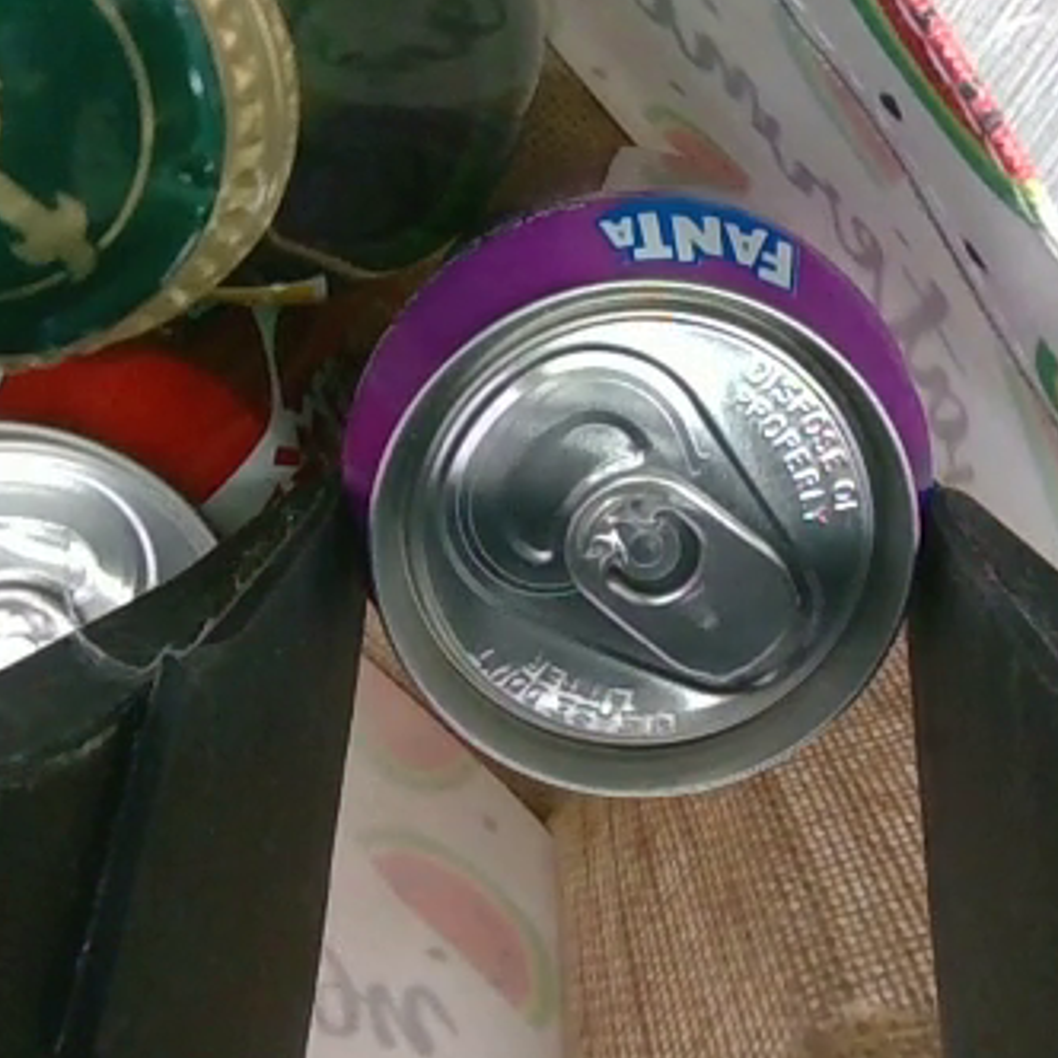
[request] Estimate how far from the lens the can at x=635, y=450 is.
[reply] That's 120 mm.
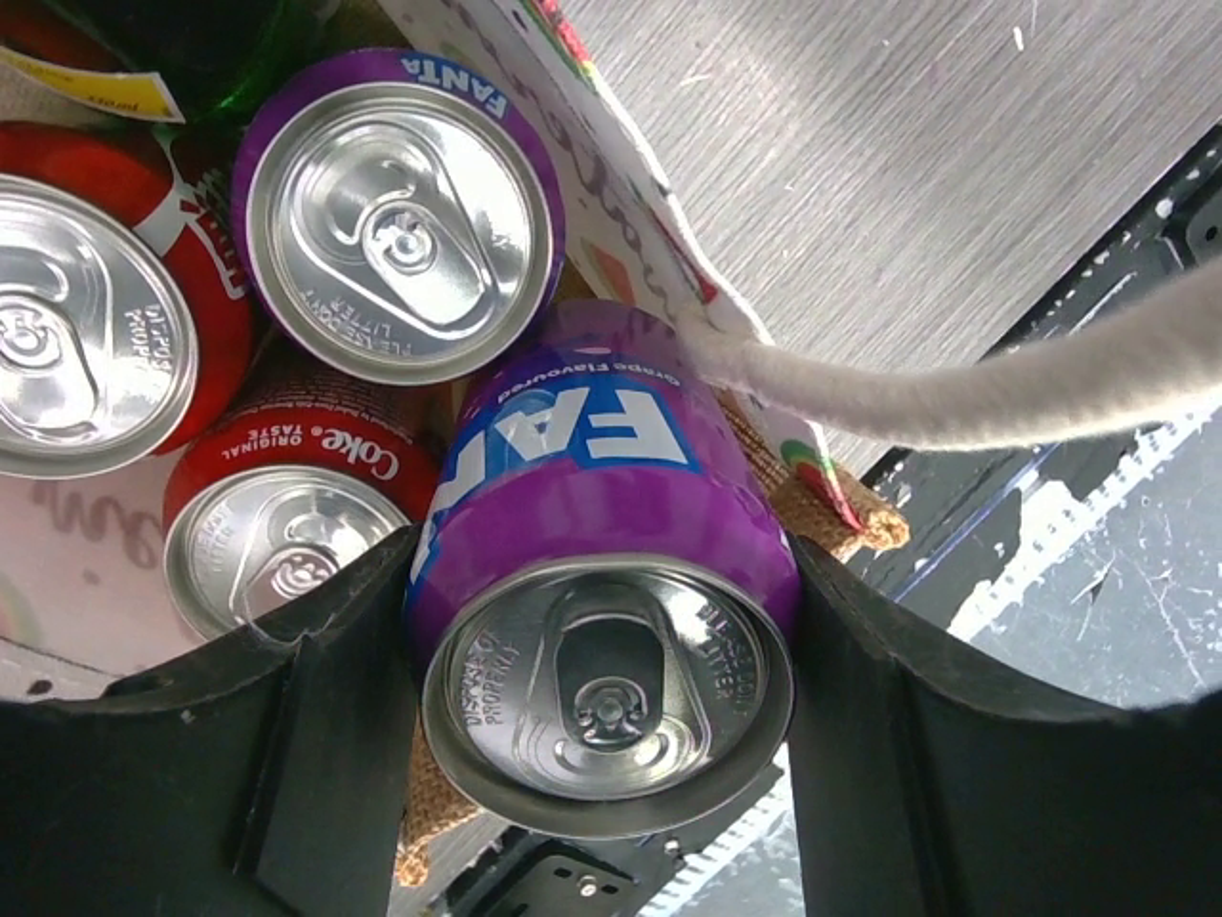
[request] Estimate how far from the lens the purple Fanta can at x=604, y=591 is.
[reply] That's 103 mm.
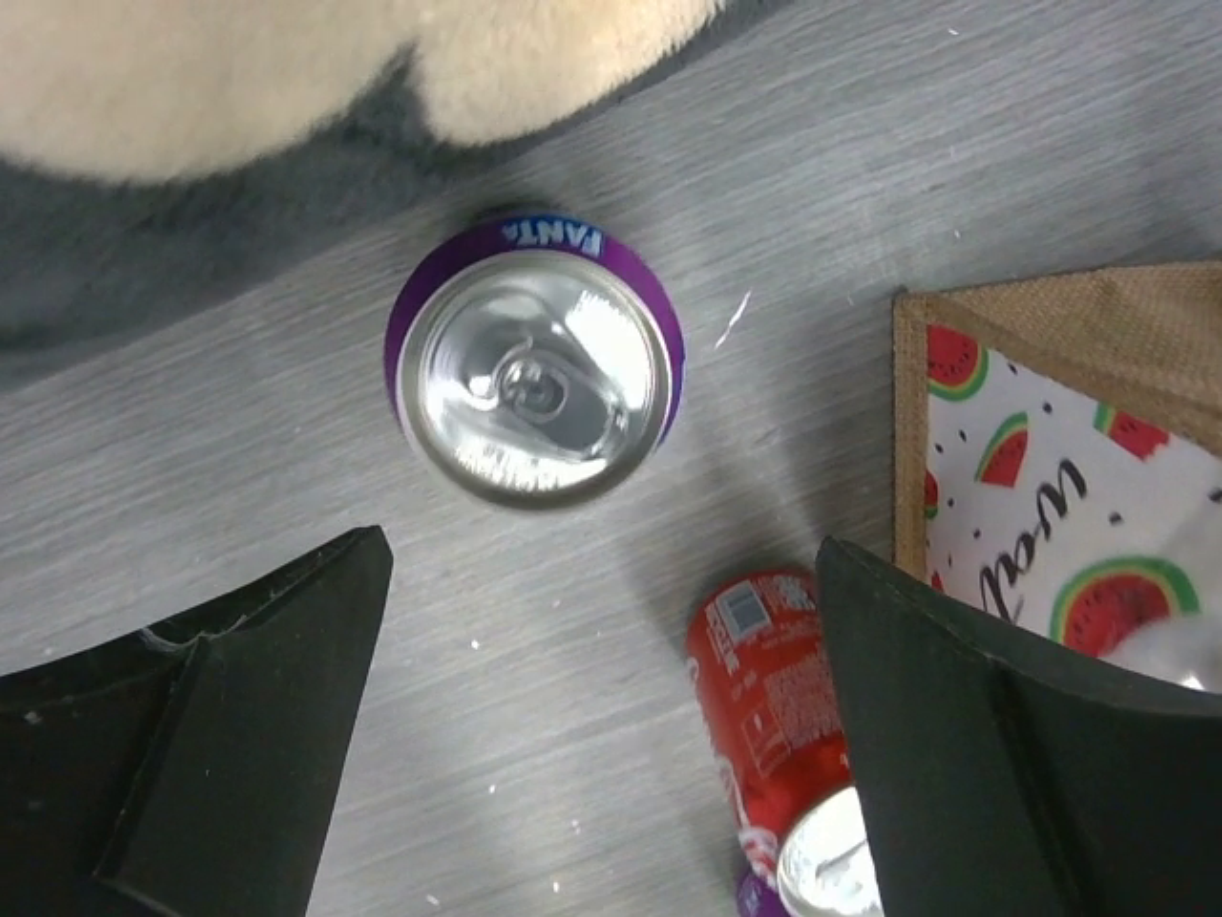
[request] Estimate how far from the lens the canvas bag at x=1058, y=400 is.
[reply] That's 208 mm.
